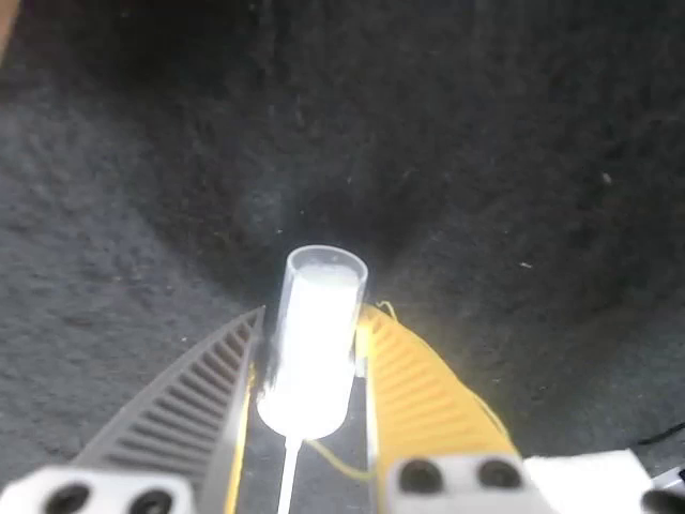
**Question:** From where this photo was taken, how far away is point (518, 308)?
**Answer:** 5.8 in

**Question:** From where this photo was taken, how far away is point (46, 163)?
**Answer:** 4.1 in

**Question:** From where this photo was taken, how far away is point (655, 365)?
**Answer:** 6.7 in

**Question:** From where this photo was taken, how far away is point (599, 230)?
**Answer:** 5.2 in

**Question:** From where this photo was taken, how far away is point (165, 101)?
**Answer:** 3.9 in

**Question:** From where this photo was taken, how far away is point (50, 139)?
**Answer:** 4.0 in

